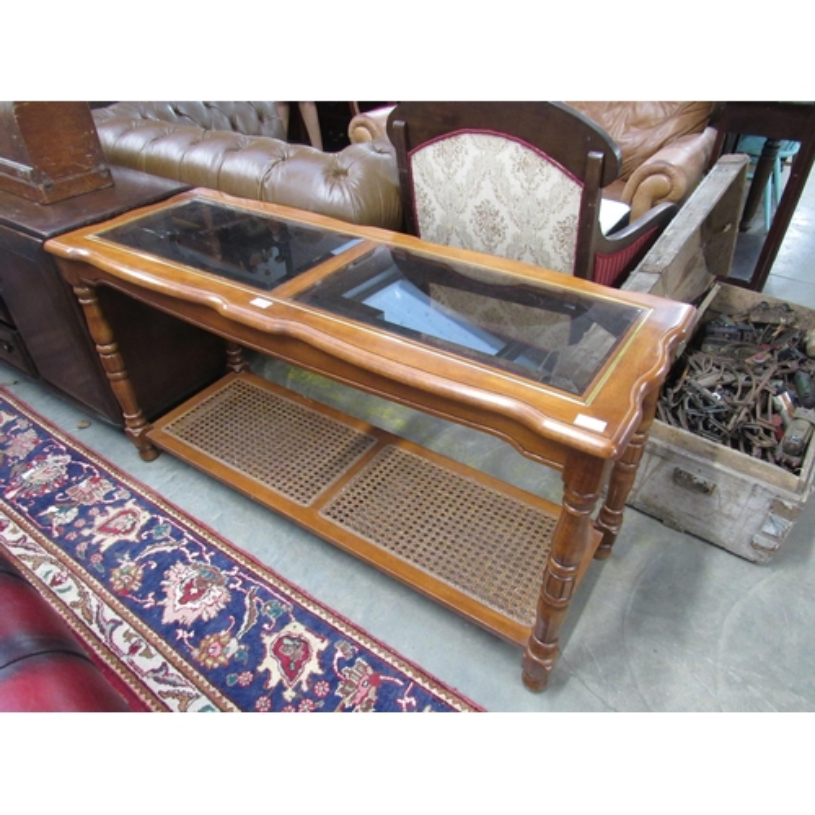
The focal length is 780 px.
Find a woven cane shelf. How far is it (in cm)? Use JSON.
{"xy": [372, 497], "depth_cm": 169.7}
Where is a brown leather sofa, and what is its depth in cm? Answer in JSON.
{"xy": [639, 140], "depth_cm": 265.3}
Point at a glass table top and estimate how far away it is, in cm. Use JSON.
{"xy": [396, 292], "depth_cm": 140.9}
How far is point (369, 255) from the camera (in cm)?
151.4
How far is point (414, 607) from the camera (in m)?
1.571
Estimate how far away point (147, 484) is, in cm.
184.5
